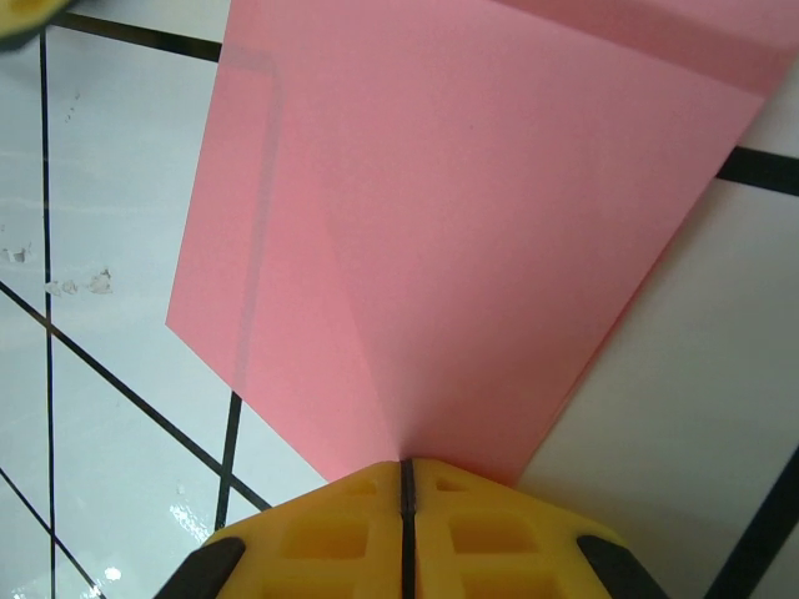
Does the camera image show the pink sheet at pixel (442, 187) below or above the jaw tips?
The pink sheet at pixel (442, 187) appears above the jaw tips in the camera image.
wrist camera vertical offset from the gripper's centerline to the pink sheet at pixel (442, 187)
Just 5.3cm up.
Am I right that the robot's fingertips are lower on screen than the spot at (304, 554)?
No.
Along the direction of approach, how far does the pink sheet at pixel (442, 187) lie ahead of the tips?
About 1.3cm, forward only.
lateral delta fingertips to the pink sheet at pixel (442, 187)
0.5cm to the right to line up with the pink sheet at pixel (442, 187).
